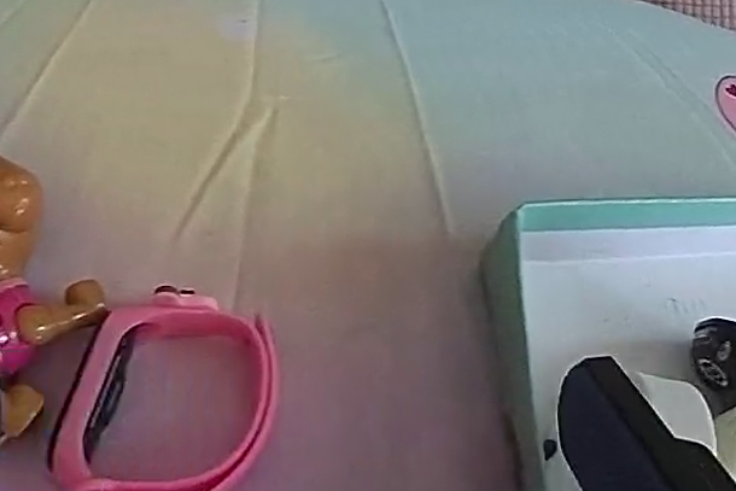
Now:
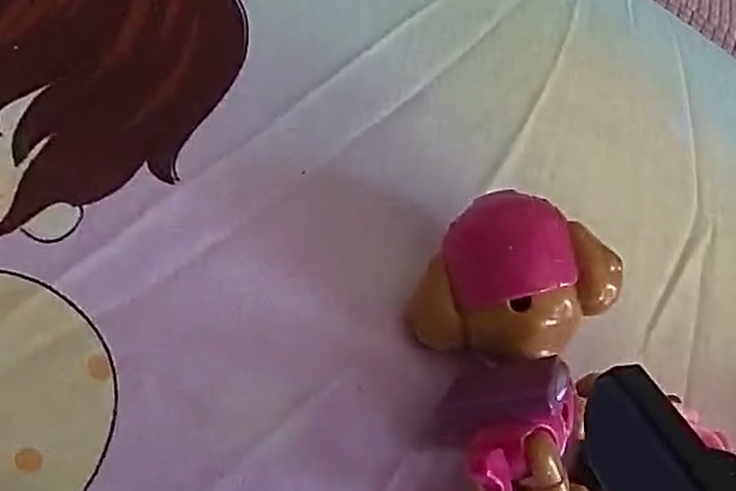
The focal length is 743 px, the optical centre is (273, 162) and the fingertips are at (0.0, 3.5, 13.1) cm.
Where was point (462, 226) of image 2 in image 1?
out of view
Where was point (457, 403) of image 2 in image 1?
out of view
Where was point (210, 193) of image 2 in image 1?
out of view
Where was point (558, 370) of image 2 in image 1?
out of view
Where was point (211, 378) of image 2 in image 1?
out of view
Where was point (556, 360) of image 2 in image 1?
out of view
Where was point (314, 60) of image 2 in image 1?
out of view
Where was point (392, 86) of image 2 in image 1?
out of view
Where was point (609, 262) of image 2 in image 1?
[8, 178]
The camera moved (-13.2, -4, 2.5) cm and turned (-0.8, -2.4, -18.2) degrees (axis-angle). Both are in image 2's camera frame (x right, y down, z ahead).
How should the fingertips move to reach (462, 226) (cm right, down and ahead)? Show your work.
Match in image 1: out of view, so can't triangulate
Estimated depth ≈ 16.4 cm
Right of the camera = (x - centre x) · depth / focal length = (462 - 273) · 16.4 / 743 = 4.2 cm
Down from the camera = (y - centre y) · depth / focal length = (226 - 162) · 16.4 / 743 = 1.4 cm
From the fingertips = (right, down, depth) - fingertips = (4.2, 1.4, 16.4) - (0.0, 3.5, 13.1) = (4.2, -2.1, 3.3) cm
Between the fingers? no
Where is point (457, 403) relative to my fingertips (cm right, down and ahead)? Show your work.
Match in image 1: out of view, so can't triangulate
Estimated depth ≈ 15.2 cm
Right of the camera ≈ 4.0 cm
Down from the camera ≈ 5.2 cm
From the fingertips = (right, down, depth) - fingertips = (4.0, 5.2, 15.2) - (0.0, 3.5, 13.1) = (4.0, 1.7, 2.1) cm
Between the fingers? no
